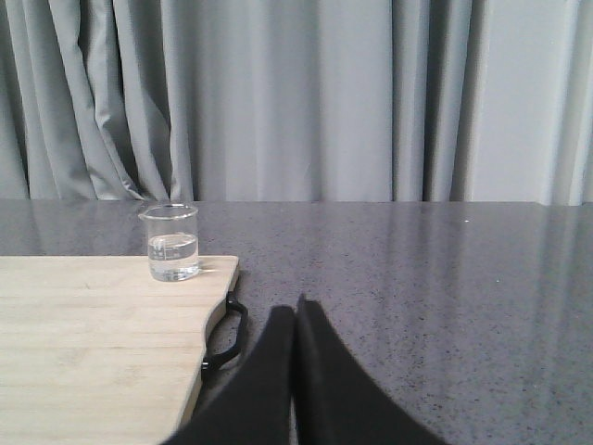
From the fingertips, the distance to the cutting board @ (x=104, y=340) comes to 24.1 centimeters.
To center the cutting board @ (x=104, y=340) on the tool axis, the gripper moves 13.1 centimeters to the left and 12.0 centimeters down.
